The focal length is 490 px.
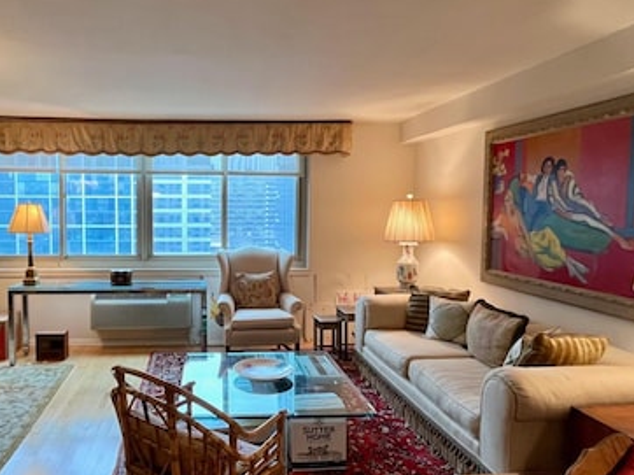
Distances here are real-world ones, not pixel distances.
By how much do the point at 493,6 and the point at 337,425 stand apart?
2.17m

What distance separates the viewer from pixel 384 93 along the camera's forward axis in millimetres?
4020

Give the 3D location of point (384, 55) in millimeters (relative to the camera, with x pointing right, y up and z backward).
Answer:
(358, 1067, -3004)

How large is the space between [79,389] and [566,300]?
3.44 meters

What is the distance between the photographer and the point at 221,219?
522cm

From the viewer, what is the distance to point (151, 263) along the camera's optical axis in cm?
506

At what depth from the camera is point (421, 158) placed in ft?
17.5

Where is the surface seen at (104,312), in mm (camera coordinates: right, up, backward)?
(-2134, -753, -4557)

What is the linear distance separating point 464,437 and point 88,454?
6.73 ft

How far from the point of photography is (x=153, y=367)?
13.6 ft

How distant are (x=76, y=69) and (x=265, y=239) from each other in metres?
2.84

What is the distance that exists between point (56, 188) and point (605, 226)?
15.3 ft

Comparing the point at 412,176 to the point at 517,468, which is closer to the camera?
the point at 517,468

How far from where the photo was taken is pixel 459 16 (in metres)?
2.45

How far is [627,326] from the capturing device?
3005 millimetres

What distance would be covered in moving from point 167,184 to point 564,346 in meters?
3.84

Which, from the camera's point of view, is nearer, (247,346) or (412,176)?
(247,346)

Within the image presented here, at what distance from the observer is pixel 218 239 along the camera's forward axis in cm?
523

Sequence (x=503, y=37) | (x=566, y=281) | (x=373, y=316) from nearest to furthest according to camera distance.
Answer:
(x=503, y=37), (x=566, y=281), (x=373, y=316)

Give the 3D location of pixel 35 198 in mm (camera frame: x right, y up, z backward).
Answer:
(-2983, 410, -4712)

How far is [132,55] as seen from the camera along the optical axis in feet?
8.93

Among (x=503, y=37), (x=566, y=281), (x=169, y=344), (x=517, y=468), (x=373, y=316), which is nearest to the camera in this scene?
(x=517, y=468)
